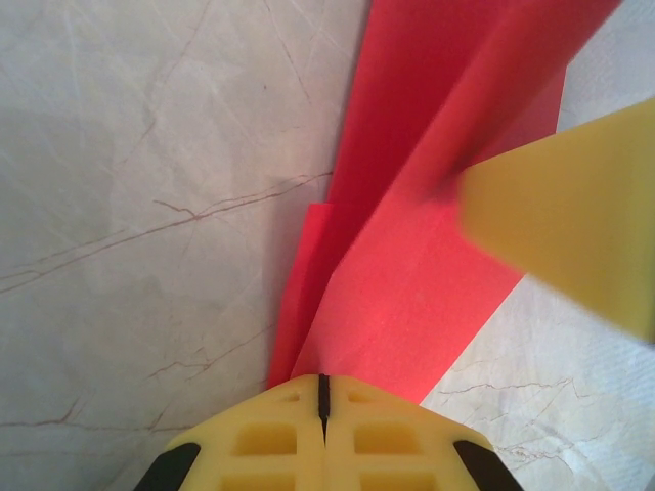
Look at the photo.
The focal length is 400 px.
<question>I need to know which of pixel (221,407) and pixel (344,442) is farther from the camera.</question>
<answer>pixel (221,407)</answer>
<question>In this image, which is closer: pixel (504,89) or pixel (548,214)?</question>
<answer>pixel (548,214)</answer>
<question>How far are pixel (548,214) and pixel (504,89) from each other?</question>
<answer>around 8.0 cm</answer>
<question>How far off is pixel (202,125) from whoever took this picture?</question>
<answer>around 7.3 cm</answer>
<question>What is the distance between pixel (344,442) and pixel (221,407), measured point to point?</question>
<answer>around 3.2 cm</answer>
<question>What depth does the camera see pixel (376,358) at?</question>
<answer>around 10.6 cm</answer>
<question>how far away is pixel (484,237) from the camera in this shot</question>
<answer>around 7.6 cm</answer>
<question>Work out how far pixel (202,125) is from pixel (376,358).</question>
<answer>around 7.1 cm</answer>
